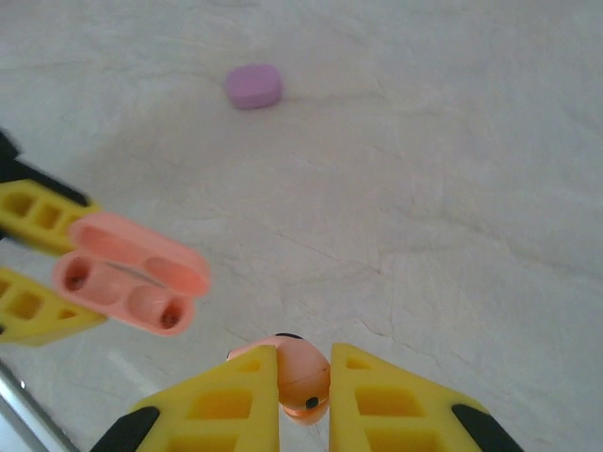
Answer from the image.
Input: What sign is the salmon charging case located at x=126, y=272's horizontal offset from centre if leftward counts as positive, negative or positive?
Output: Positive
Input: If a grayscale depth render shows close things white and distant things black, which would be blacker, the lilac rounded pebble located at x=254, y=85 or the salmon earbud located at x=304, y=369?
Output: The lilac rounded pebble
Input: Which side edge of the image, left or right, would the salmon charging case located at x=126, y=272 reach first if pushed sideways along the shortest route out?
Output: Left
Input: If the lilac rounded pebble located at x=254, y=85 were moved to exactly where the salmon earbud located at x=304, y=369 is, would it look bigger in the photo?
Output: Yes
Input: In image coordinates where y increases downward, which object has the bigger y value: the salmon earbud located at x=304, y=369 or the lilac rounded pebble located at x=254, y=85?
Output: The salmon earbud
